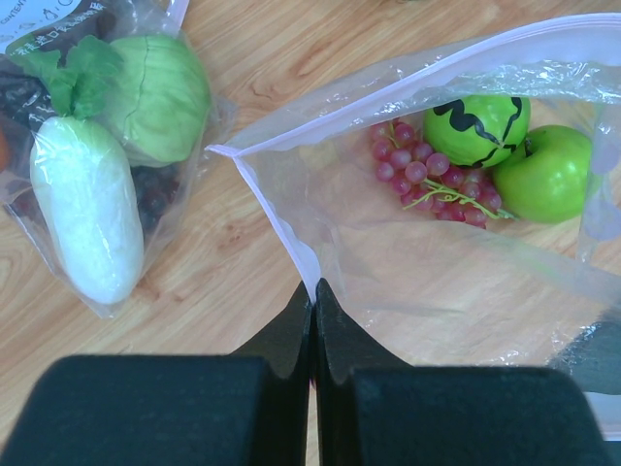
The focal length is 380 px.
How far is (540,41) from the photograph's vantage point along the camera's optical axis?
111 mm

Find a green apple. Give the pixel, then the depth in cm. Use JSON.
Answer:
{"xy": [552, 174], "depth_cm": 28.8}

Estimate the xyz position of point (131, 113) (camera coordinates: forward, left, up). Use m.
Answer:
(0.254, 0.126, 0.083)

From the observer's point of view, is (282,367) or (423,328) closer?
(282,367)

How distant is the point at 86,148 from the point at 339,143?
7.81 inches

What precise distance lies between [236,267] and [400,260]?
0.15 m

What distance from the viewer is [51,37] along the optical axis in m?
0.23

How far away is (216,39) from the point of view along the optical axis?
356mm

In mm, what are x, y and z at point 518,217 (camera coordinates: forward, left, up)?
(355, -190, 17)

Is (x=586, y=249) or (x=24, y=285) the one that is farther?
(x=586, y=249)

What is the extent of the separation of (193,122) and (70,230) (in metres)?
0.11

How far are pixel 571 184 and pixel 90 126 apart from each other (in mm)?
341

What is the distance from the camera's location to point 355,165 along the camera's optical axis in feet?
1.13

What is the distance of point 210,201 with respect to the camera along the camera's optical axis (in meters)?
0.34

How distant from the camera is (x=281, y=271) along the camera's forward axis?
34.3 cm

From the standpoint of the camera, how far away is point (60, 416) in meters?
0.03

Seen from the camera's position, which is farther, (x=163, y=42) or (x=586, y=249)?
(x=586, y=249)

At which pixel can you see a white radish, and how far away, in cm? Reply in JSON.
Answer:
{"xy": [85, 218], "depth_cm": 23.4}

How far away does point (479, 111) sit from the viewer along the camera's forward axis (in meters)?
0.28
